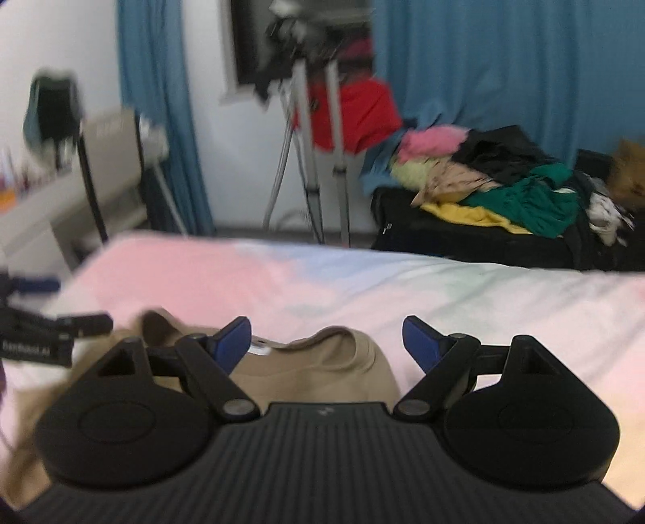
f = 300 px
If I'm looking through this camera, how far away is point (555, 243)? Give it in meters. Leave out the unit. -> 0.696
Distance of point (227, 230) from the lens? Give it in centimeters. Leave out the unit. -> 176.0
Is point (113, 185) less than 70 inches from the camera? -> yes
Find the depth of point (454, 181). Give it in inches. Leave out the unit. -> 34.0
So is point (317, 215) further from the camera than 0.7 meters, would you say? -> yes
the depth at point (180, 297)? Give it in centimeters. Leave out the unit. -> 36.2
